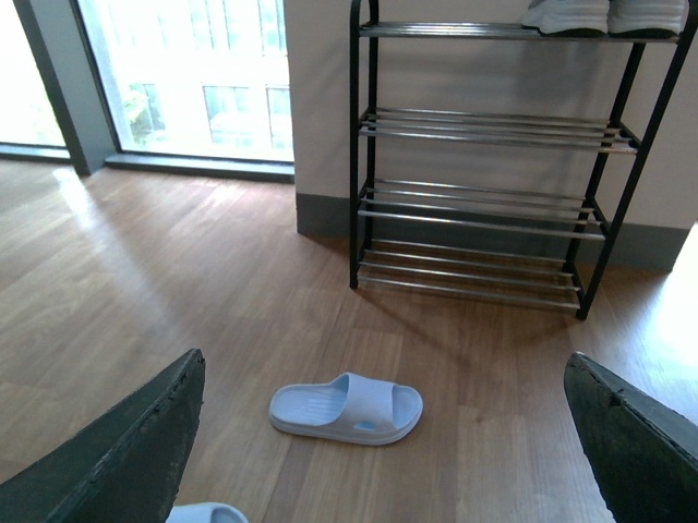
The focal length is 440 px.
* **the point at x=480, y=327 observed depth (mm):** 880
* **the point at x=466, y=380-the point at x=64, y=482 closer to camera:** point at x=64, y=482
* **camera depth of the point at x=161, y=389 (mm):** 81
* **depth at the point at x=436, y=319 (mm):** 899
* **the point at x=564, y=205 depth (mm):** 1054
